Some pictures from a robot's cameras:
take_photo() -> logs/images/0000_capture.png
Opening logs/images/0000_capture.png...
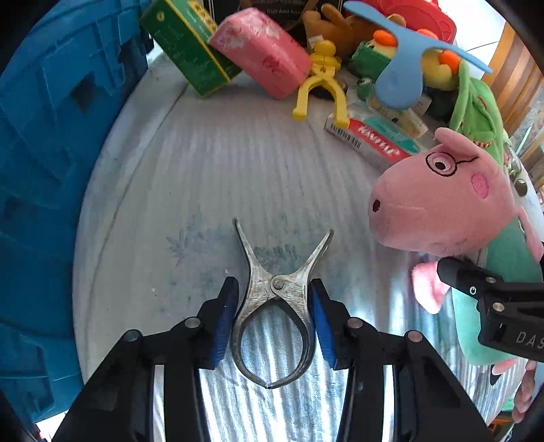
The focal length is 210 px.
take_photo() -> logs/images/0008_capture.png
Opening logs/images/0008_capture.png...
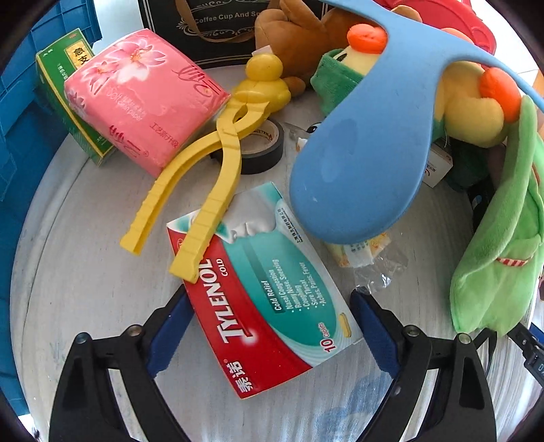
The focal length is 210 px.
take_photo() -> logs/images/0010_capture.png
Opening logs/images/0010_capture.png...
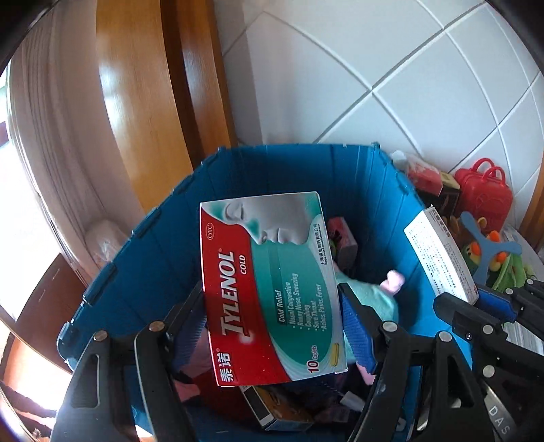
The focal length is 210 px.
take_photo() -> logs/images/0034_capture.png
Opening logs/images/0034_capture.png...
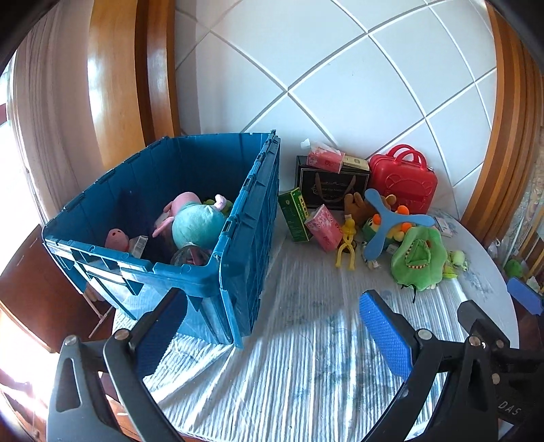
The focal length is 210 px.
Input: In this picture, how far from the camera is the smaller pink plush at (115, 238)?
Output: roughly 35 cm
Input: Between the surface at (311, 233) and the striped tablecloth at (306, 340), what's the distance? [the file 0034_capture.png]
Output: roughly 31 cm
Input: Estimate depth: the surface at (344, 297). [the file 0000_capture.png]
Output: roughly 12 cm
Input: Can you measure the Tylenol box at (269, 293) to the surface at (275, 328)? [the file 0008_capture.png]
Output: roughly 2 cm
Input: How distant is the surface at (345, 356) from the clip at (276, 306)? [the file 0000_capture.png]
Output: roughly 6 cm
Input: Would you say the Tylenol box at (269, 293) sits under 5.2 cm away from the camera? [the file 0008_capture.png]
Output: nope
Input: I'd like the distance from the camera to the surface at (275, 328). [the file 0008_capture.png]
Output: roughly 9 cm
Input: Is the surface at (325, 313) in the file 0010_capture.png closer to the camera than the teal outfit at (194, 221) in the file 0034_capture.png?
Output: yep
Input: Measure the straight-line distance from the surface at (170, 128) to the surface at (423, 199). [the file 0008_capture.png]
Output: roughly 22 cm
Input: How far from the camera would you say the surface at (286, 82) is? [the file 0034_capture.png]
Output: roughly 65 cm
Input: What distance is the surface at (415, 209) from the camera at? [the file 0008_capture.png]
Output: roughly 15 cm
